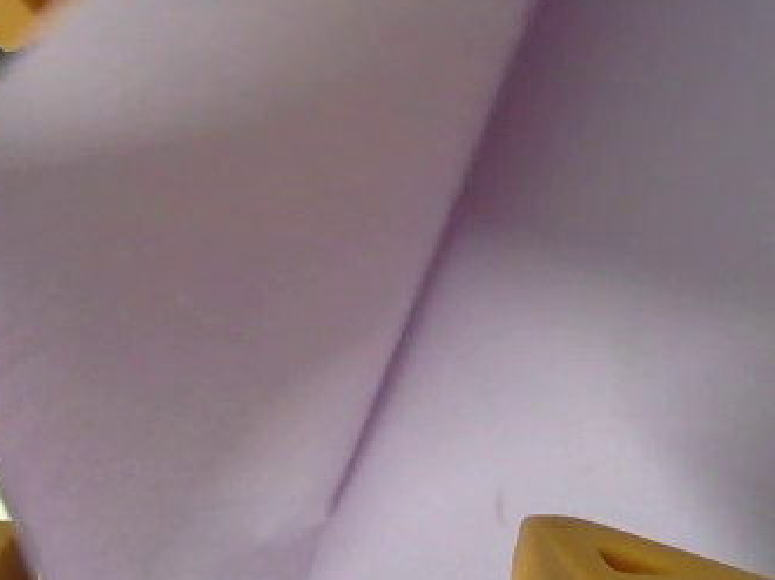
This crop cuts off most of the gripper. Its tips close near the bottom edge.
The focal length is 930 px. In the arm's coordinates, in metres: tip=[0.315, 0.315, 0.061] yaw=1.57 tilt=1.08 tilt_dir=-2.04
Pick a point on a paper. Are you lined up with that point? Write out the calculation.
Paper: pixel (715, 325)
Where the gripper would land if lowered straight down: (589, 488)
Offset right in the picture ≈ 0.017 m
Offset up in the picture ≈ 0.023 m
Picture right, in the arm's axes = (cos(yaw), sin(yaw)) = (cos(1.57), sin(1.57)) = (0.001, 1.000)
Picture up, in the arm's axes = (-sin(yaw), cos(yaw)) = (-1.000, 0.001)
Move = offset right × picture right + offset up × picture up = 0.017 × (0.001, 1.000) + 0.023 × (-1.000, 0.001) = (-0.023, 0.017) m
Goal = tip + move = (0.315, 0.315) + (-0.023, 0.017) = (0.292, 0.332) m
Distance to move = √((-0.023)² + 0.017²) = 0.029 m
Lined up (within 0.02 m)? 0.029 ≥ 0.02, so no
